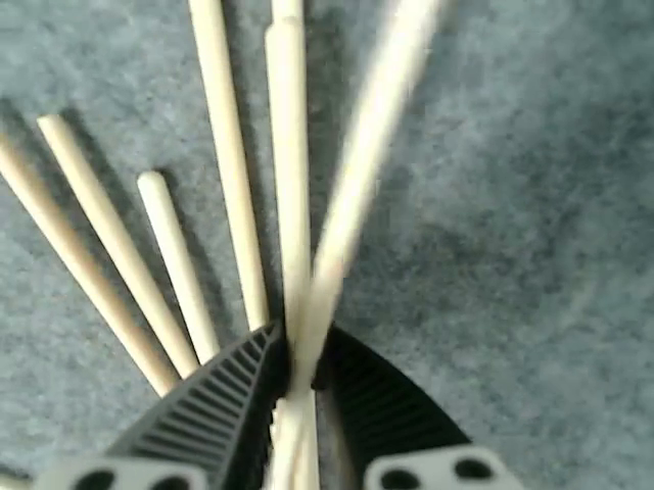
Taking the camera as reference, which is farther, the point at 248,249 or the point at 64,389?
the point at 64,389

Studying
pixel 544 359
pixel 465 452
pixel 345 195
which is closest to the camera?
pixel 465 452

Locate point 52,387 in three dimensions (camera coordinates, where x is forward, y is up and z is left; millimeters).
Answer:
(140, -43, 83)

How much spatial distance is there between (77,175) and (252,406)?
6.6 cm

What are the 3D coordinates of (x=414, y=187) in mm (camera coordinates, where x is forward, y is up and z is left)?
(106, 13, -20)

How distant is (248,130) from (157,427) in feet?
0.206

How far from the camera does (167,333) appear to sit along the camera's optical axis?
0.412 feet

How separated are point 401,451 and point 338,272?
44 millimetres

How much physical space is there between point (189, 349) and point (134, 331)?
16 millimetres

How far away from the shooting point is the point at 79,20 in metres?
0.094

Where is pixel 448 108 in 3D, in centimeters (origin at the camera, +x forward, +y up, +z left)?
(9.8, 2.9, -2.6)

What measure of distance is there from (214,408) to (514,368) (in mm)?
84

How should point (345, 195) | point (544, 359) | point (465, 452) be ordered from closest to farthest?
point (465, 452), point (345, 195), point (544, 359)

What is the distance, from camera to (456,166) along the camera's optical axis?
104mm

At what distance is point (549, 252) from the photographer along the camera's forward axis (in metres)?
0.112

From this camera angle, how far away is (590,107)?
97mm

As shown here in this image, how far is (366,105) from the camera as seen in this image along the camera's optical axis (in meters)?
0.098

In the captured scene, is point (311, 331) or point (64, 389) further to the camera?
point (64, 389)

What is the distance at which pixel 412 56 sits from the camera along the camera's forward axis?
3.69 inches

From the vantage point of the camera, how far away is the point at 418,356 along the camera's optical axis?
5.06 inches

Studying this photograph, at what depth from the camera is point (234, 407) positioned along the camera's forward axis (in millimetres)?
90

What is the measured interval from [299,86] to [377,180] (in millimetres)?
27

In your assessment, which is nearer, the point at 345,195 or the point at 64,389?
the point at 345,195
